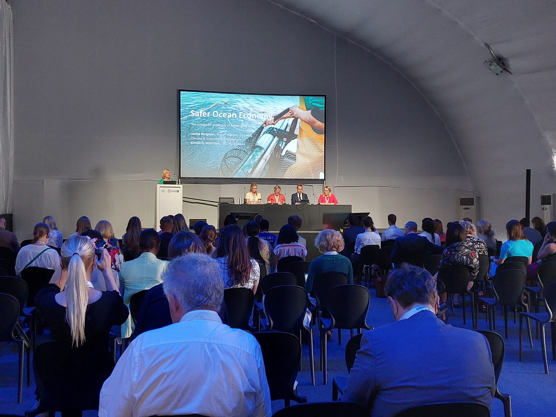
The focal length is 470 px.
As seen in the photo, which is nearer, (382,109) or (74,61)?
(74,61)

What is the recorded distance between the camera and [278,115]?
1257 centimetres

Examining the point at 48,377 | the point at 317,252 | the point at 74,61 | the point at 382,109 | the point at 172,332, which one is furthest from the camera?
the point at 382,109

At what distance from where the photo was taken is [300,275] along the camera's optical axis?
16.8 feet

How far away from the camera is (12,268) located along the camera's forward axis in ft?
17.1

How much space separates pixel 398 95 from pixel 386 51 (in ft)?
4.40

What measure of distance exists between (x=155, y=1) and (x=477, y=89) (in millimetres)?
8620

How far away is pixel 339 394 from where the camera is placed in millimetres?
3230

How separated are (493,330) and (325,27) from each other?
34.4 ft

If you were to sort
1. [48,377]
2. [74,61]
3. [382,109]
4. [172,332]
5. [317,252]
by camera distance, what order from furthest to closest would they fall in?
[382,109]
[74,61]
[317,252]
[48,377]
[172,332]

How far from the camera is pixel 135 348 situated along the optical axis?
1476 mm

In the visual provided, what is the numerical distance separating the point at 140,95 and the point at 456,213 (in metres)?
9.84

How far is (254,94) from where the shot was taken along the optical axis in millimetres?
12477

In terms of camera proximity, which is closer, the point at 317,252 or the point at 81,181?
the point at 317,252

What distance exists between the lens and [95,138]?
11.8 metres

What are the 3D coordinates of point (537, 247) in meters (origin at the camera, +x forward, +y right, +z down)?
(6.38, 3.52, 0.53)

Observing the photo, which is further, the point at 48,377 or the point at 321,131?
the point at 321,131

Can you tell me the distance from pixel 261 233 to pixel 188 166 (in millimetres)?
6219

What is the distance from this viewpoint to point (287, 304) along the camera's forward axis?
3736mm

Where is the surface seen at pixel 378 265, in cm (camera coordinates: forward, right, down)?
(736, 157, 89)

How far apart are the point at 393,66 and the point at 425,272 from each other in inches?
514

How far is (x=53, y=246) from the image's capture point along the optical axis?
6.23 meters

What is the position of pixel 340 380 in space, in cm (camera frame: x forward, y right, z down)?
(236, 32, 87)
